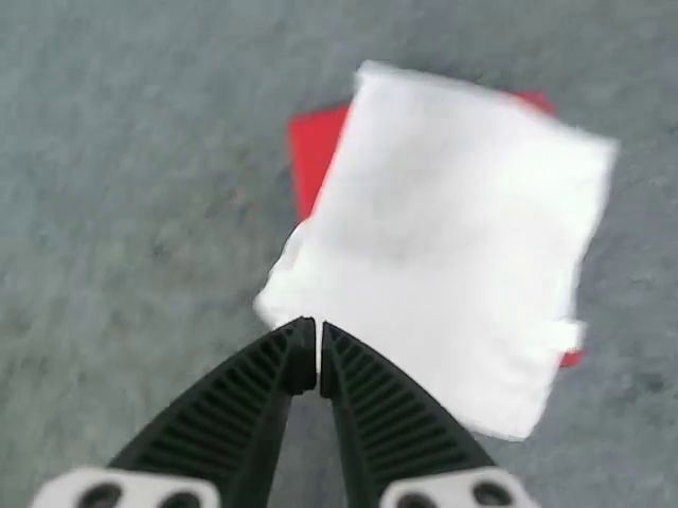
depth at the folded red shirt at (x=317, y=153)	281 mm.
range to the folded white shirt at (x=456, y=254)	269 mm.
camera-to-point at (x=186, y=62) distance	353 mm.
the point at (x=446, y=115) distance from lens	274 mm.
Distance (the folded white shirt at (x=456, y=254), the folded red shirt at (x=317, y=153))	100 mm.
